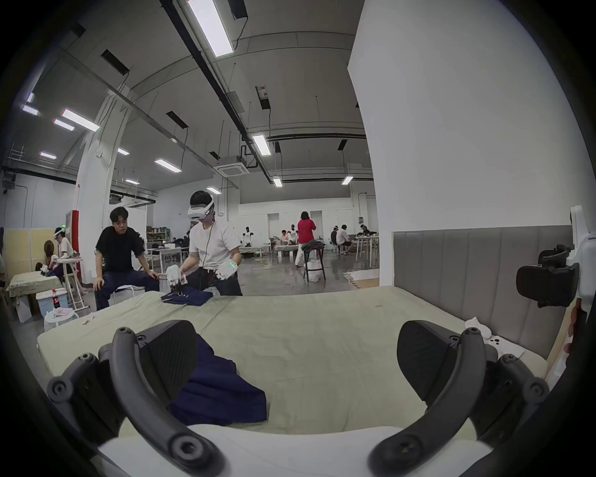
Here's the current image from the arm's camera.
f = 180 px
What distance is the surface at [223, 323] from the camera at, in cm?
The camera is 70.7 centimeters from the surface at [223, 323].
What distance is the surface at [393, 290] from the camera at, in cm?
The camera is 102.1 centimeters from the surface at [393, 290].
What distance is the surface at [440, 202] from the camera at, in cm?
The camera is 72.5 centimeters from the surface at [440, 202].
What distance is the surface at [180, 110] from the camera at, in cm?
The camera is 394.5 centimeters from the surface at [180, 110].
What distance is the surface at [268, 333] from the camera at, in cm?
The camera is 63.9 centimeters from the surface at [268, 333].
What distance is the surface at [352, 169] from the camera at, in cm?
The camera is 836.5 centimeters from the surface at [352, 169].
